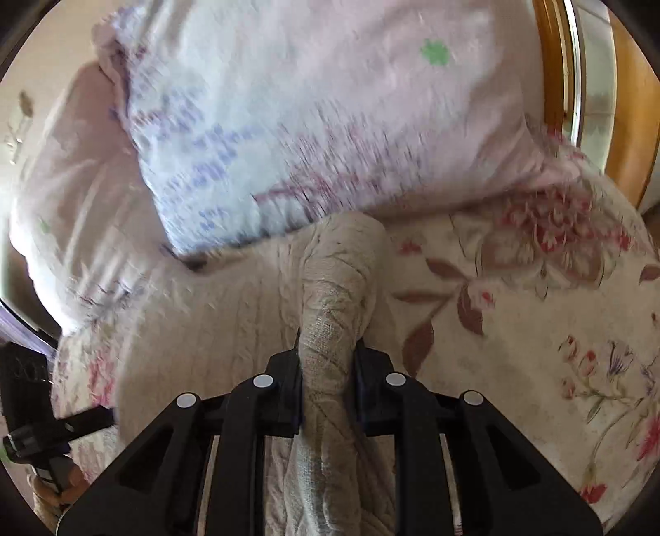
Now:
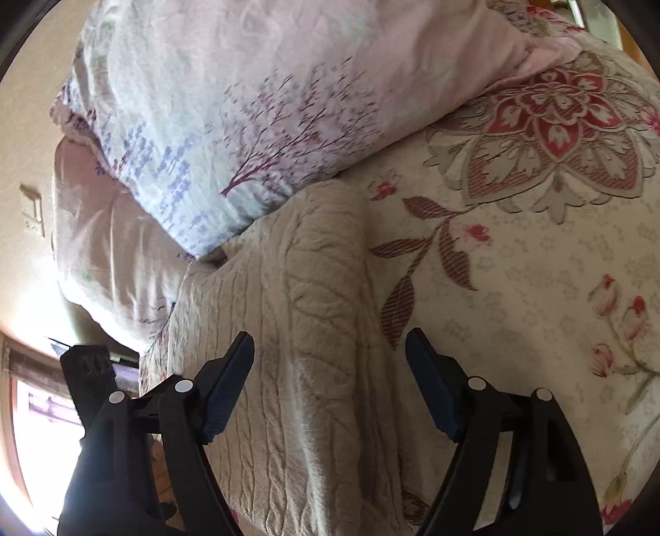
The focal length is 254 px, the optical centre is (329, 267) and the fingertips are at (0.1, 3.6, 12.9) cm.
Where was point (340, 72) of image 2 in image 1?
[423, 139]
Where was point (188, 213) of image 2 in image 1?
[201, 202]
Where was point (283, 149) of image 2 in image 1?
[345, 183]
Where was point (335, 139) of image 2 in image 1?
[390, 191]
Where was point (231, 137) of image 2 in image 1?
[299, 148]
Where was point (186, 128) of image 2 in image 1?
[253, 116]
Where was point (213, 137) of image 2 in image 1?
[279, 138]
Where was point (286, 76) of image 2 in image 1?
[380, 121]
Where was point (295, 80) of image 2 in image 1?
[386, 128]
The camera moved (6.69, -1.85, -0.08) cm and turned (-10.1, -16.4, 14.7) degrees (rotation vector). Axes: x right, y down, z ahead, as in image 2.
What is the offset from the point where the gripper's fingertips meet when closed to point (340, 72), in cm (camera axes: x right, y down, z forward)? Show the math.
Match in image 1: (423, 139)
Lens distortion: too large to triangulate
Depth by eye ~ 11.0 cm
Right of the camera ~ 0.6 cm
Down from the camera ~ -10.8 cm
From the fingertips = (right, down, depth) - fingertips = (0.6, -10.8, 11.0) - (0.1, 3.6, 12.9) = (0.5, -14.4, -1.9) cm
Between the fingers? no
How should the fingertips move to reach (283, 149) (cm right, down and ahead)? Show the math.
Match in image 1: (345, 183)
Lens distortion: small
With the camera's turn undone = (345, 183) rotated by (10.1, 16.4, -14.7) degrees = (393, 112)
Parallax in x = 393 - 283 = 110 px
Pixels from centre = 393 - 329 = 64 px
Depth = (focal length * move right - pixels from centre * move ahead) / parallax = (254 * 6.69 - 64 * (-0.08)) / 110 = (1699.26 - (-5.12)) / 110 = 1704.38 / 110 = 15.5 cm
Right of the camera ~ -3.0 cm
Down from the camera ~ -7.9 cm
From the fingertips = (right, down, depth) - fingertips = (-3.0, -7.9, 15.5) - (0.1, 3.6, 12.9) = (-3.1, -11.5, 2.6) cm
Between the fingers? no
